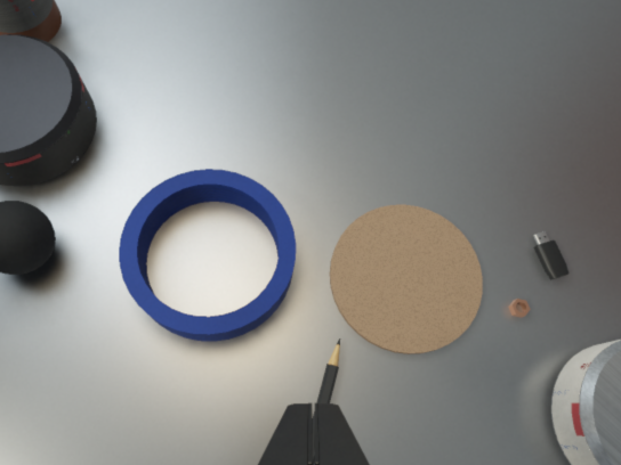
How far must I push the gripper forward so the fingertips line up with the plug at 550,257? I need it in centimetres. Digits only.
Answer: 14.0
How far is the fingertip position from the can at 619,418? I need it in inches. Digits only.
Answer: 6.8
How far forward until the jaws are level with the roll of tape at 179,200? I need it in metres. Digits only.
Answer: 0.133
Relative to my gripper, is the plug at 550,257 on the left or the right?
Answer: right
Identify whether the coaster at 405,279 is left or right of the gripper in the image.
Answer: right
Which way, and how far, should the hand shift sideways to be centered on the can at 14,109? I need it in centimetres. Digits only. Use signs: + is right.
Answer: -16.4
